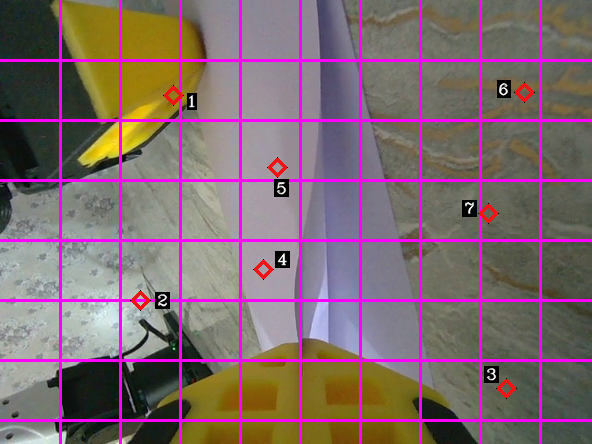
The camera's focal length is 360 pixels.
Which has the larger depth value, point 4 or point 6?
Of the two, point 4 and point 6, the farther is point 4.

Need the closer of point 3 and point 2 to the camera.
Of point 3 and point 2, the camera is closer to point 3.

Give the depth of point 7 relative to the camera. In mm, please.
Measured from the camera, point 7 is 58 mm away.

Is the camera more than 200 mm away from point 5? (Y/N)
N

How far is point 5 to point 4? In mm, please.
Measured in 3D, the distance from point 5 to point 4 is 54 mm.

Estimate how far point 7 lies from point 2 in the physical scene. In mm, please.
The estimated distance from point 7 to point 2 is 762 mm.

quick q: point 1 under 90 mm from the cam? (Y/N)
N

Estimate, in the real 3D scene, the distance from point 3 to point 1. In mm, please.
The Euclidean distance from point 3 to point 1 measures 130 mm.

